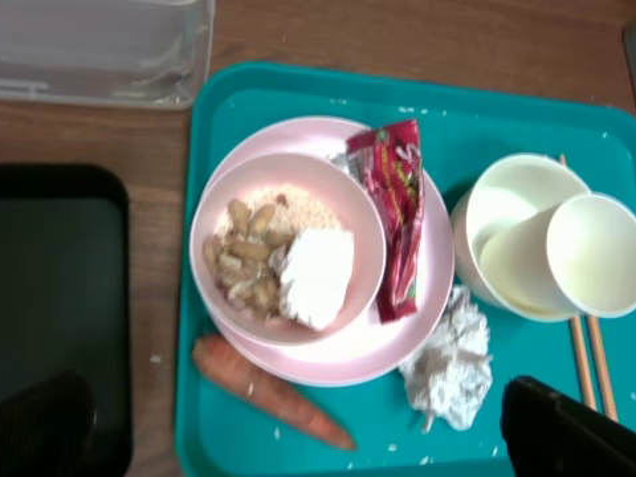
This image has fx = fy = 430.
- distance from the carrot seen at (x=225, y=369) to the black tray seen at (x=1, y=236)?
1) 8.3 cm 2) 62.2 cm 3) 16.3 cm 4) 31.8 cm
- 3)
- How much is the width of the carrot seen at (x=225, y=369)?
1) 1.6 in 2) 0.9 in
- 2)
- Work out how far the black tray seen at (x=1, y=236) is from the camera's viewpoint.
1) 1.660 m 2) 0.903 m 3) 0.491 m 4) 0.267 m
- 4)
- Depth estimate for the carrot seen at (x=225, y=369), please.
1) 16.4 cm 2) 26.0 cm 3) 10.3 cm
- 2)
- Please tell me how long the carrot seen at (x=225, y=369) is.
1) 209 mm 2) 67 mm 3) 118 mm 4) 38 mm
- 3)
